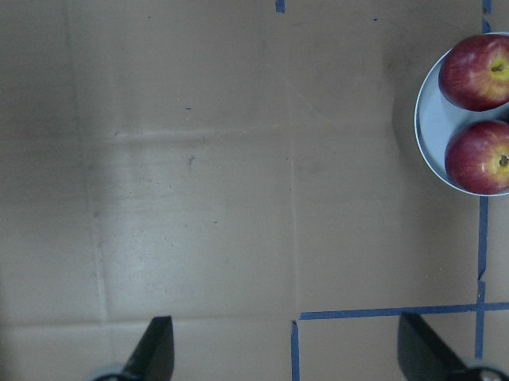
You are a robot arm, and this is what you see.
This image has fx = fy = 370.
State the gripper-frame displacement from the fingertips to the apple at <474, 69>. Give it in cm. Right by 20 cm, up by 16 cm and forward by 22 cm.
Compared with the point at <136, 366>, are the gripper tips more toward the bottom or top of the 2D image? Top.
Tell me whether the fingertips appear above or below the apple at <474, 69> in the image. Below.
